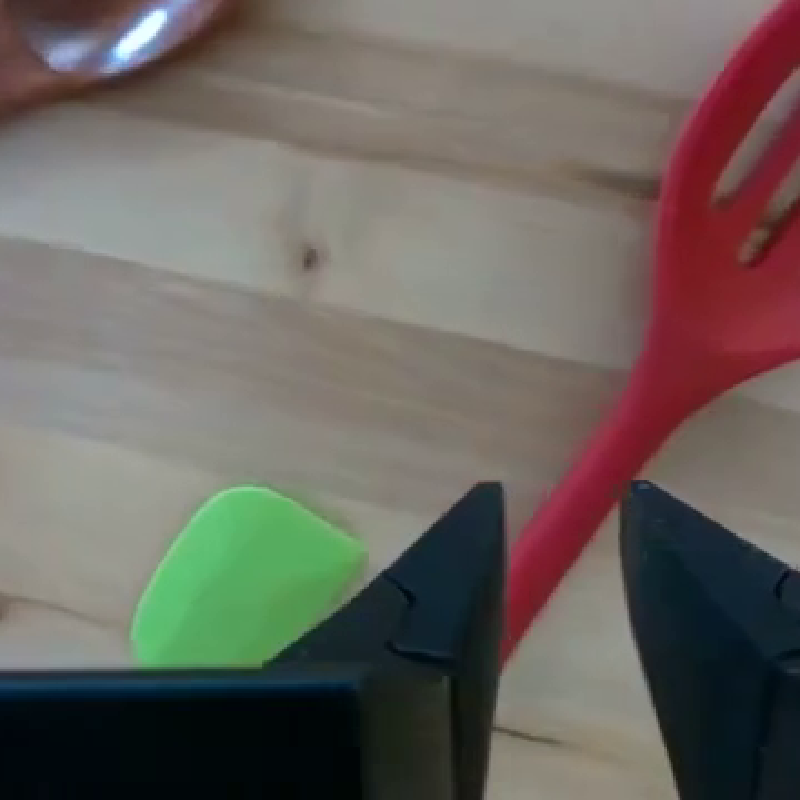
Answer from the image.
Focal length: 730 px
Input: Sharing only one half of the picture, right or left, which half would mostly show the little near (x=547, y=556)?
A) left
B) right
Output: B
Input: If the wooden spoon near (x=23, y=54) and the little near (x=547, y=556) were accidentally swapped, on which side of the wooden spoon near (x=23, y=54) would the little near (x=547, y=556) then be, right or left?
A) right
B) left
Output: B
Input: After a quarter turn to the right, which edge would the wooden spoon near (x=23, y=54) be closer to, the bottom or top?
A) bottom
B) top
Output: B
